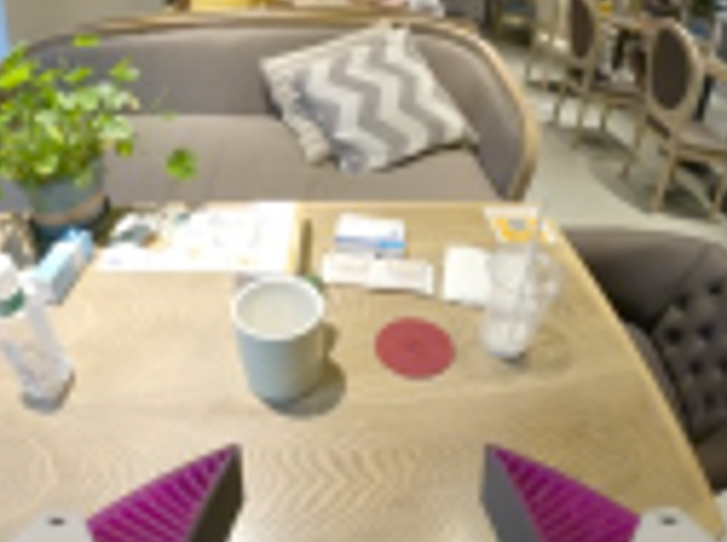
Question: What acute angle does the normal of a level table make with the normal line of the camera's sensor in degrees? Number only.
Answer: 51

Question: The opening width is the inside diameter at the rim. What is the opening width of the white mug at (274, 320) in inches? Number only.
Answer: 3.1

